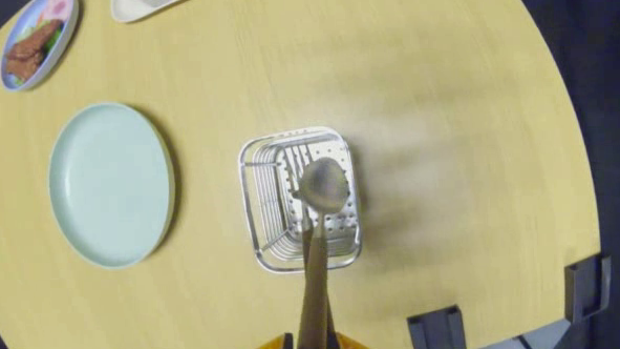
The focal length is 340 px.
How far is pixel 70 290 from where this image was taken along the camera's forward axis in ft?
1.219

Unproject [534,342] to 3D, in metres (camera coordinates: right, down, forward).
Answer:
(0.798, 0.662, 0.845)

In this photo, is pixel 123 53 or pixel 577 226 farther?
pixel 123 53

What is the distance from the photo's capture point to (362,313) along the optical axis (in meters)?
0.304

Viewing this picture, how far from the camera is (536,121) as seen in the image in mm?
275

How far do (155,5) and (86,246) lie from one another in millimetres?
348

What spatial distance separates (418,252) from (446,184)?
0.252ft

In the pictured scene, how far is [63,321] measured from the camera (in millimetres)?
381

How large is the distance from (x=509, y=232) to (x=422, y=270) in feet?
0.317

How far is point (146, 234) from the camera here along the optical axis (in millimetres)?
334

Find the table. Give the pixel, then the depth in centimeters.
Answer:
[448, 124], 29.0 centimeters

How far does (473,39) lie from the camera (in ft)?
0.934

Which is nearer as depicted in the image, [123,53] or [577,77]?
[577,77]

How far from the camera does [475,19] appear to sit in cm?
28.4

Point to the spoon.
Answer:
(319,251)

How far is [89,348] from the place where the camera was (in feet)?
1.229

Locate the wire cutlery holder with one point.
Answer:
[263,204]

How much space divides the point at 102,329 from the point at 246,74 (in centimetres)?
43.6

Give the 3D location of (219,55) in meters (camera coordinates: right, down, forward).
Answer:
(-0.094, -0.144, 0.326)
